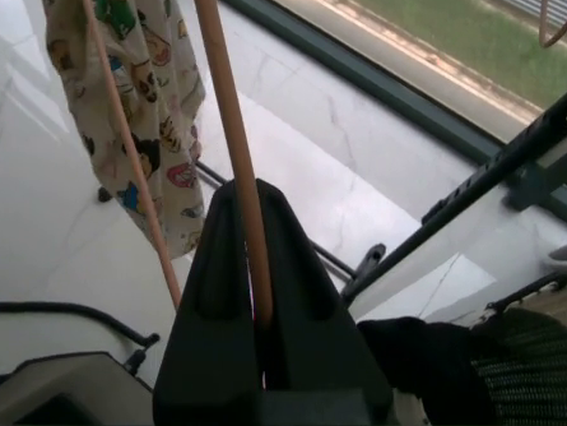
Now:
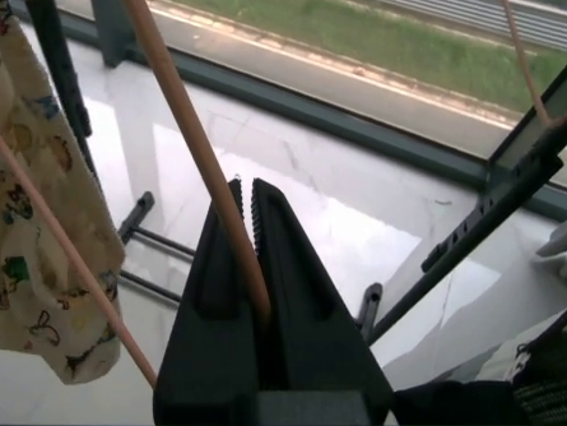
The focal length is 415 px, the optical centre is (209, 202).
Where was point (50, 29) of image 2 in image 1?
out of view
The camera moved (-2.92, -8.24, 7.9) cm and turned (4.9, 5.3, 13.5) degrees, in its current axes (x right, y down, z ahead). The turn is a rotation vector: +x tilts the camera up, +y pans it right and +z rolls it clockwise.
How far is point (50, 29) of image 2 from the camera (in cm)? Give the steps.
Match in image 1: out of view, so can't triangulate
Estimated depth ≈ 50.7 cm
